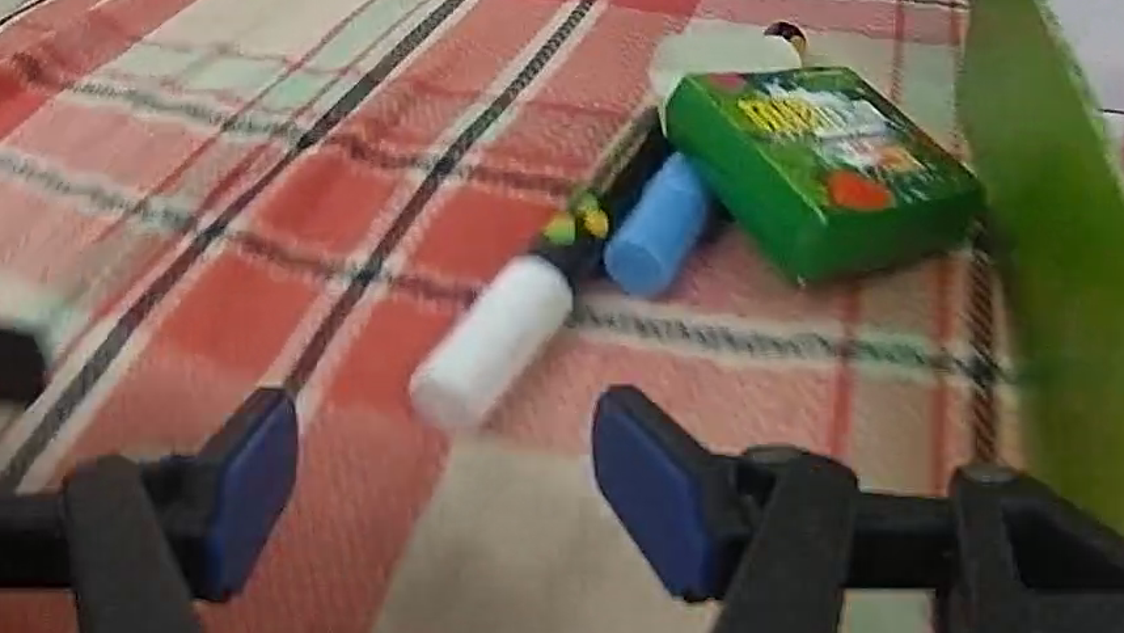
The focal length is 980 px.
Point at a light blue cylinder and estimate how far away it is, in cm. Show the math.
Pixel: (653, 241)
Edge pixels: (630, 208), (695, 252)
Size in pixels = √((695 − 630)² + (252 − 208)²) = 78 px
True size ≈ 1.8 cm
Depth = focal length × true size / size in pixels = 980 × 1.8 / 78 = 22.6 cm
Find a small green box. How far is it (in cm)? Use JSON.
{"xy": [820, 173], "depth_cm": 20.7}
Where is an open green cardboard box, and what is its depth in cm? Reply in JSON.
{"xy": [1076, 186], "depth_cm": 15.6}
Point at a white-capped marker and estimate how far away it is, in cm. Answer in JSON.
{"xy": [539, 298], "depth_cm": 20.7}
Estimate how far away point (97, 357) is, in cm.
22.2
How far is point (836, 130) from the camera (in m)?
0.224
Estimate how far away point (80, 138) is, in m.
0.305
